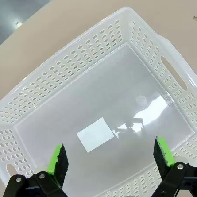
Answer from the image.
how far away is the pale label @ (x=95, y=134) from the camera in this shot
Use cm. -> Depth: 24.1 centimetres.
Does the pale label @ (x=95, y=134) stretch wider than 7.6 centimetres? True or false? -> false
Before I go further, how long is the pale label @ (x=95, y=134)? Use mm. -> Maybe 50 millimetres.
